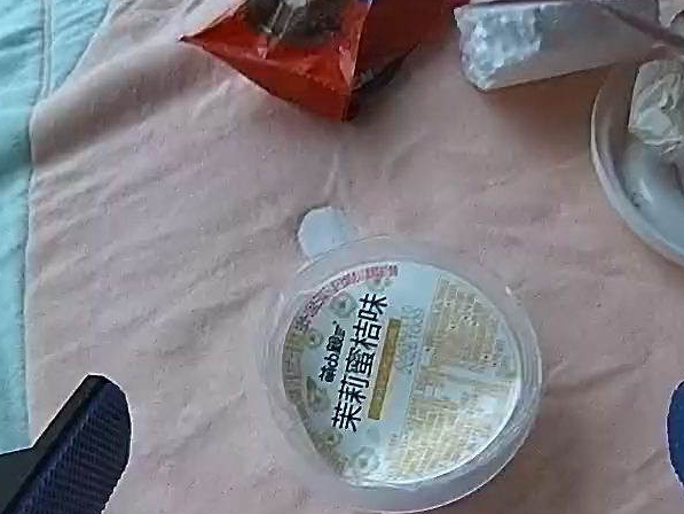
Q1. If the crumpled red snack wrapper @ (332, 21) marks the destination, how far should the yellow printed foil lid @ (401, 370) travel left/right, up/down and forward/back as the camera sees it? (Unit: cm) Roughly is fine.
A1. left by 2 centimeters, then up by 10 centimeters, then forward by 8 centimeters

Q2. Can you tell me if the crumpled red snack wrapper @ (332, 21) is right or left of the white foam strip @ (550, 43) in this shot?
A2. left

Q3. Is the yellow printed foil lid @ (401, 370) broader than 3.2 centimeters? Write 1 for yes and 0 for no.
A3. 1

Q4. Given the yellow printed foil lid @ (401, 370), is the white foam strip @ (550, 43) down or up from it in the picture?
A4. up

